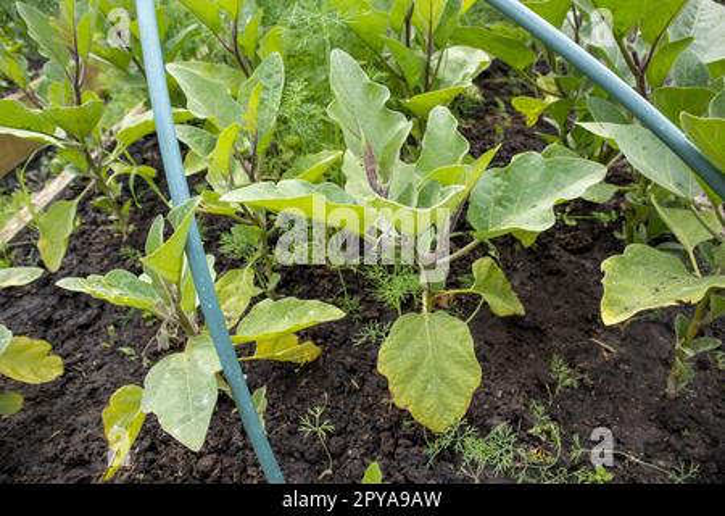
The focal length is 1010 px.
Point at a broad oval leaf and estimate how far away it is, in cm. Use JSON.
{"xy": [529, 192], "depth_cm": 97.0}
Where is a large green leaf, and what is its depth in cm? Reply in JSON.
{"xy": [300, 200], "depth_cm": 84.2}
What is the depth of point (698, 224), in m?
1.01
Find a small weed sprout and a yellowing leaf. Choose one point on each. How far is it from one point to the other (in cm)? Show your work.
Small weed sprout: at (318, 431), depth ~ 102.4 cm
Yellowing leaf: at (430, 368), depth ~ 95.2 cm
Difference across the image ~ 13.0 cm
Depth difference = 102.4 - 95.2 = 7.2 cm
Straight-line distance = sqrt(difference across the image**2 + depth difference**2) = sqrt(13.0**2 + 7.2**2) = 14.9 cm
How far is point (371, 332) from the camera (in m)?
1.10
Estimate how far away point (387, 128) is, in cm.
99.6
